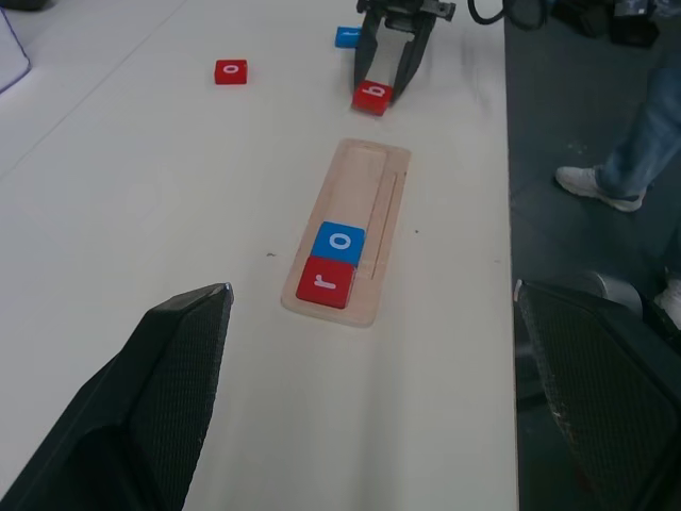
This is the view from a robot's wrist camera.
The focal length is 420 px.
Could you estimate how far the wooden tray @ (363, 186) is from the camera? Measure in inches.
Depth: 13.2 in.
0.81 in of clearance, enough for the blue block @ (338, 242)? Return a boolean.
false
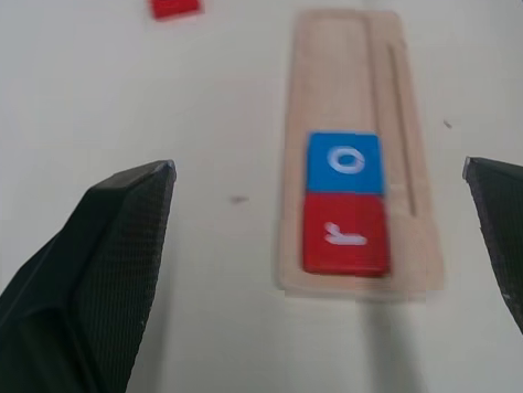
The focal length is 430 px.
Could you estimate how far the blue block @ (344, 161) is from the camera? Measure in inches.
Depth: 6.9 in.
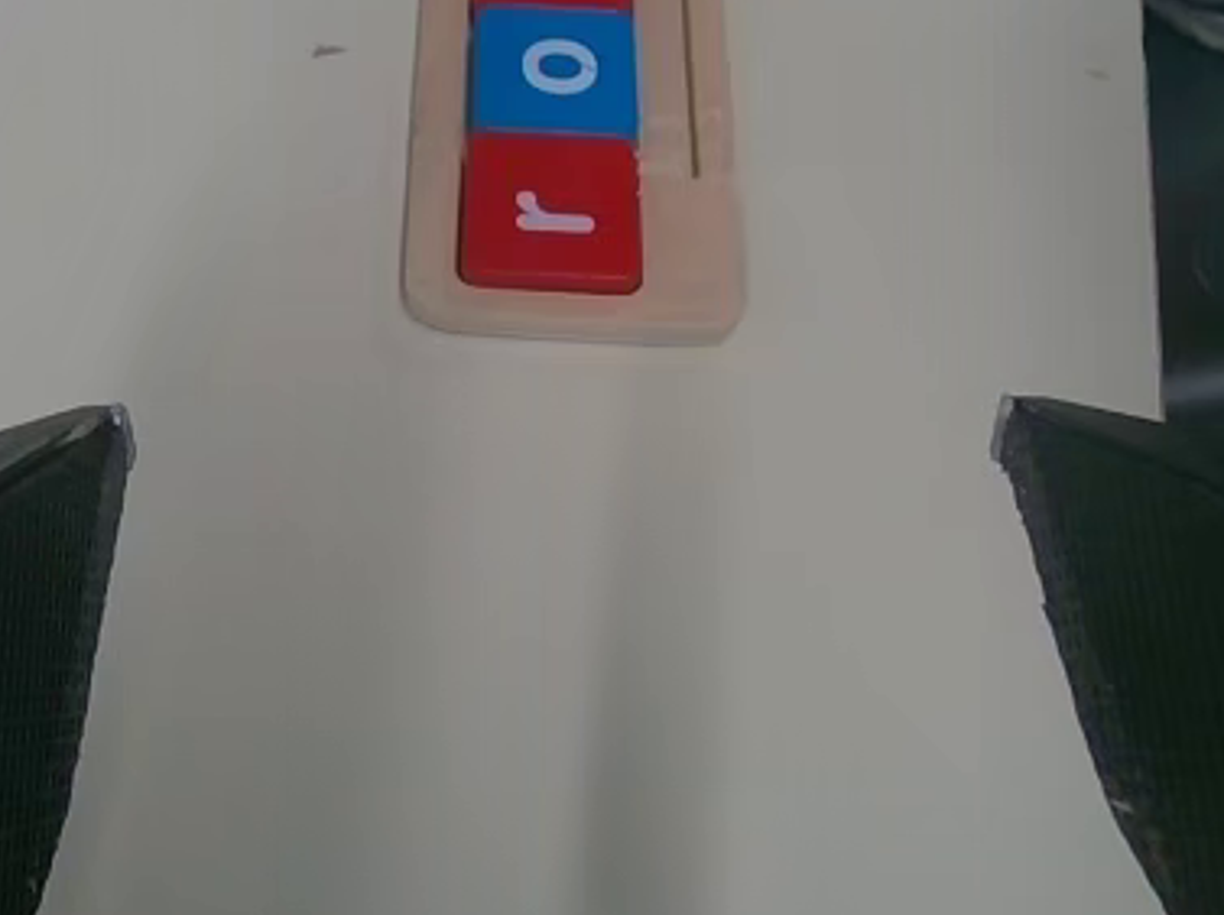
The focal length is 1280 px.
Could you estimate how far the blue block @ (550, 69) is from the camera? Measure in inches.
Depth: 9.5 in.
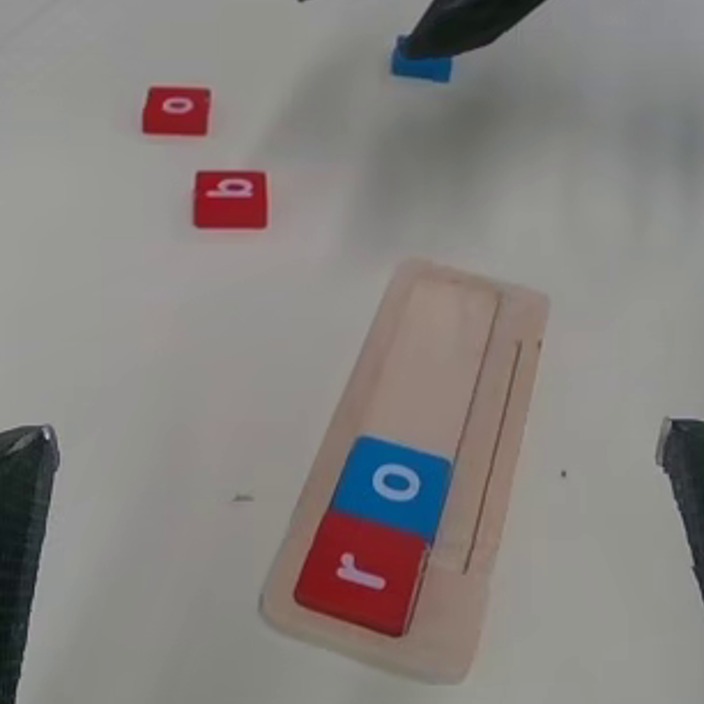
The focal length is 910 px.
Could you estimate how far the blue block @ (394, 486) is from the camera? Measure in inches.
Depth: 11.5 in.
